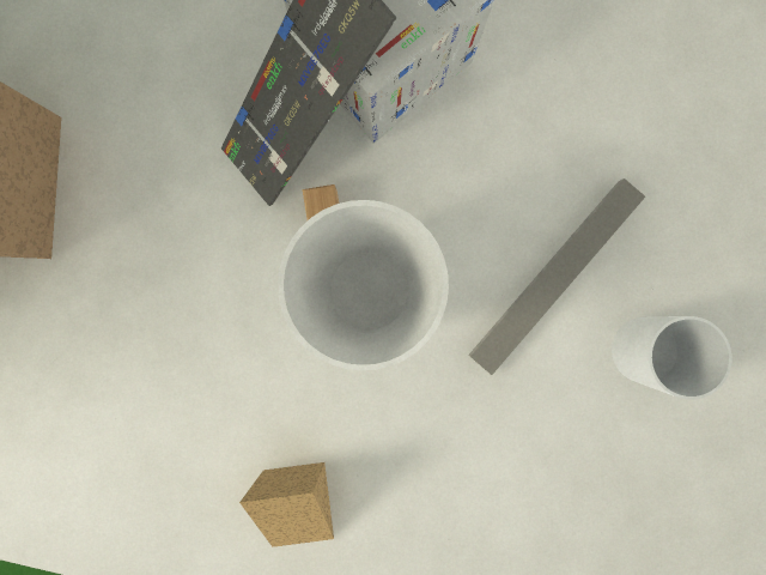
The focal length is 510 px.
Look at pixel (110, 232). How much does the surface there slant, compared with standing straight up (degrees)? Around 90°
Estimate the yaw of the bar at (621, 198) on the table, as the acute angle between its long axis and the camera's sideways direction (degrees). Around 49°
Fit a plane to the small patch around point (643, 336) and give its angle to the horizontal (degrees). Around 88°
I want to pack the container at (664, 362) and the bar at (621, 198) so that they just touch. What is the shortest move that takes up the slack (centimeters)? Around 5.0 cm
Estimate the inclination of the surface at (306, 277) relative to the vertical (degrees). Around 7°
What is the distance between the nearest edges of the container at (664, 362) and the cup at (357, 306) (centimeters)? Around 14.2 cm
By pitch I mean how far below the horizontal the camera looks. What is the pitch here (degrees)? Around 88°
